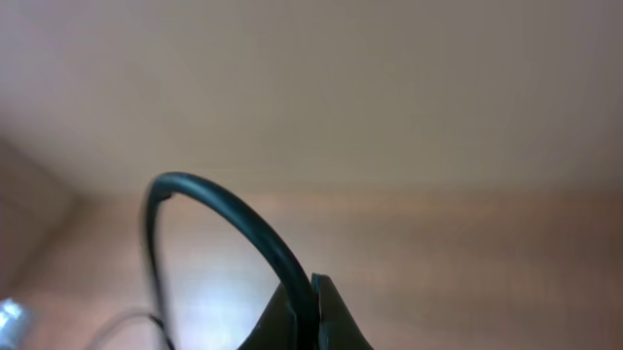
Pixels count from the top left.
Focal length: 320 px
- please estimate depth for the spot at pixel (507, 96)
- 40.3 centimetres
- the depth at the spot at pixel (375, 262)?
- 51.5 centimetres
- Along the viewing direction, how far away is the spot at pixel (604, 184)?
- 47.9 centimetres
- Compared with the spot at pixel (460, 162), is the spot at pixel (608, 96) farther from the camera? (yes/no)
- no
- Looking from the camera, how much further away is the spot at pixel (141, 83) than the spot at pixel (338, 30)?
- 14.3 centimetres
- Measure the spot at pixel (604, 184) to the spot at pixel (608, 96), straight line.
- 17.6 centimetres
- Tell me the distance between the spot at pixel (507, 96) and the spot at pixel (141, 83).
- 55.0 centimetres
